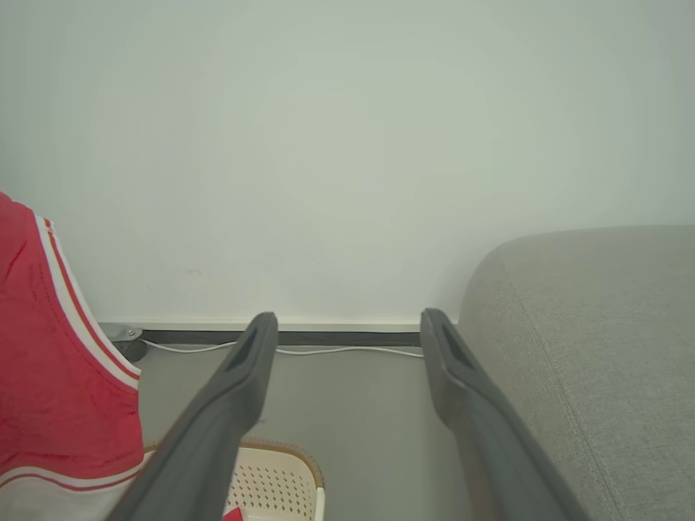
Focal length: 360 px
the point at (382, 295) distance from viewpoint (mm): 775
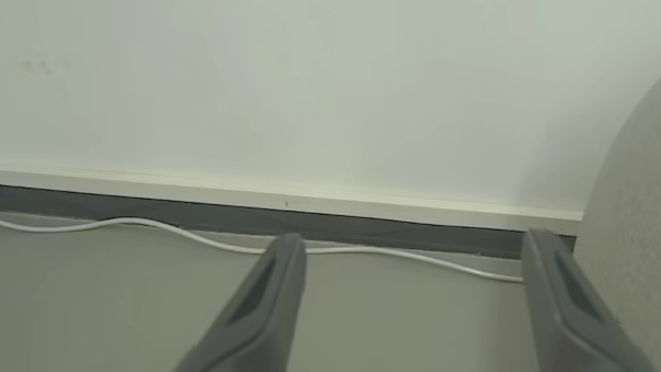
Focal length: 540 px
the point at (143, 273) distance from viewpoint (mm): 652
